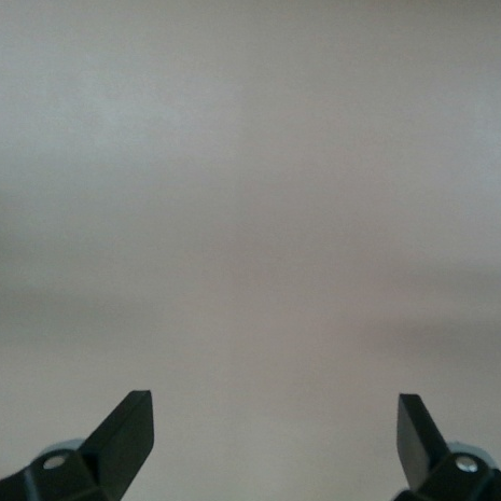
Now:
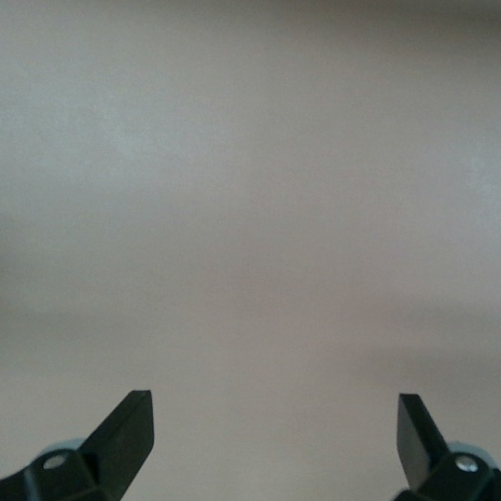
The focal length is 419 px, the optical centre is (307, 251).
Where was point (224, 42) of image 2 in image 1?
out of view
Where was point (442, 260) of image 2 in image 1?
[445, 216]
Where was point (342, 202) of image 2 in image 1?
[337, 159]
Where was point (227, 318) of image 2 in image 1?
[225, 285]
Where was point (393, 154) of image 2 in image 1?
[390, 105]
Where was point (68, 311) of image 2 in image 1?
[65, 285]
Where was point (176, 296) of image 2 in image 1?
[171, 265]
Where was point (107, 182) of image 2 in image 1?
[92, 151]
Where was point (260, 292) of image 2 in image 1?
[256, 257]
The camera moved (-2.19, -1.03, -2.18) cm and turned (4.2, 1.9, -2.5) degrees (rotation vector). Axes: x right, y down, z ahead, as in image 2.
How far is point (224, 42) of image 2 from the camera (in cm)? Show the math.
Same point in image 1: out of view, so can't triangulate
Estimated depth: about 53.4 cm
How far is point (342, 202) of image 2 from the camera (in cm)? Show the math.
Same point in image 1: (337, 159)
Lens distortion: small
Without the rotation = (337, 159) rotated by (-4.2, -1.9, 2.5) degrees = (326, 192)
Disparity in x = 326 - 342 = -16 px
Pixels from centre = 326 - 307 = 19 px
Depth = (focal length * move right - pixels from centre * move ahead) / disparity = (419 * (-2.19) - 19 * (-2.18)) / (-16) = (-917.61 - (-41.42)) / (-16) = -876.19 / (-16) = 54.8 cm
